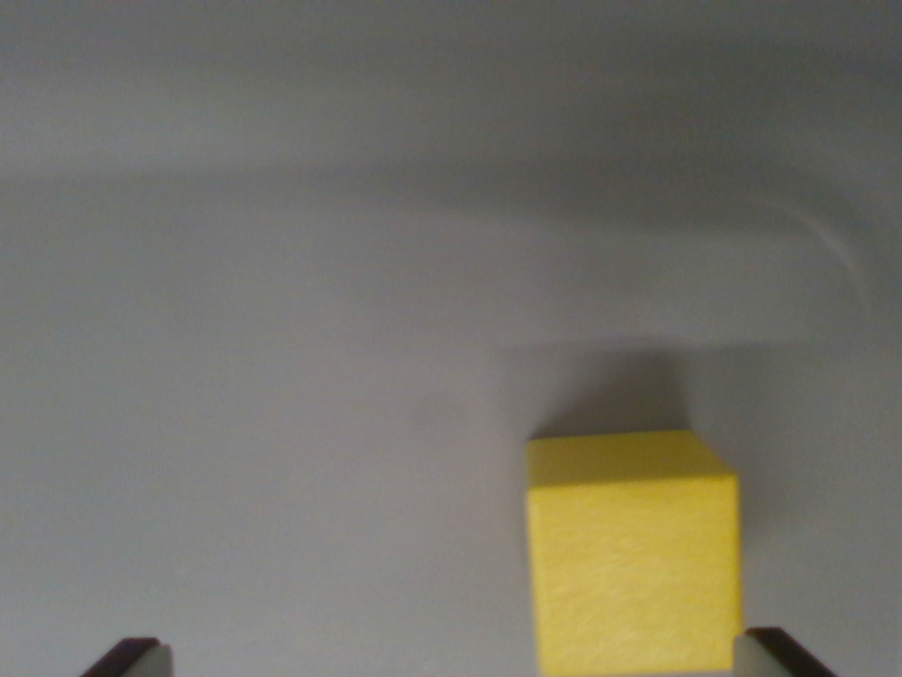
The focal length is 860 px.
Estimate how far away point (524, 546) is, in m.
0.23
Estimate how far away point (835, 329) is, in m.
0.22
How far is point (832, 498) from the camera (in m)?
0.22
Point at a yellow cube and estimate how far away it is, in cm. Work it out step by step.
Position in the image: (630, 514)
Endpoints: (530, 557), (739, 549)
Size in the image = sqrt((739 - 530)**2 + (557 - 549)**2) = 209 px
Actual size ~ 4.3 cm
Depth = focal length * actual size / size in the image = 860 * 4.3 / 209 = 17.7 cm
